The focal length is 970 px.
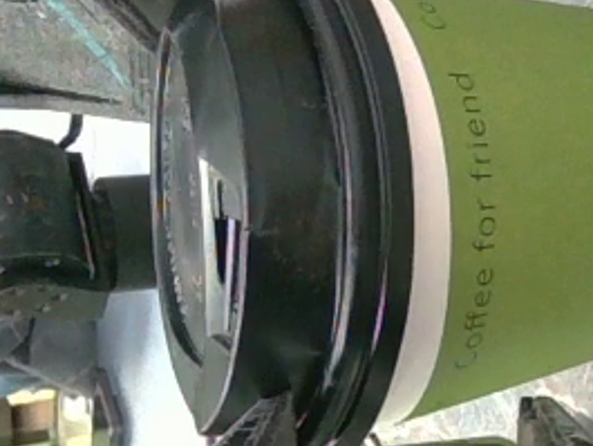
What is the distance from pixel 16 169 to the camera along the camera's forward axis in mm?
491

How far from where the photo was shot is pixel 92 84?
205 millimetres

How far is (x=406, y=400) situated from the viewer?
0.468 ft

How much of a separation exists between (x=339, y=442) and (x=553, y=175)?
2.02 inches

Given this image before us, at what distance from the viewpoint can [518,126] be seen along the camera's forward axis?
142 millimetres

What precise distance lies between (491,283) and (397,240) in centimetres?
1.9

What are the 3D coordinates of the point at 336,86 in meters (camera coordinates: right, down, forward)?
(0.006, -0.018, 0.134)

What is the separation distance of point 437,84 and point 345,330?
0.037 m

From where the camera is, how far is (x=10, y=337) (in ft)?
2.913

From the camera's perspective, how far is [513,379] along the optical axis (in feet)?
0.511

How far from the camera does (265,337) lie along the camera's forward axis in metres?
0.135

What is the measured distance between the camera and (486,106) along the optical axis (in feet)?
0.461

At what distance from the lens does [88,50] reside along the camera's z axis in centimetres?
20.2

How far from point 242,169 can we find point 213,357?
3.1 centimetres

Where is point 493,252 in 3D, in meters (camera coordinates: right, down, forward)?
(0.029, 0.004, 0.139)

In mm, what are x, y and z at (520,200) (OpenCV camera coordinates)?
(33, -3, 140)
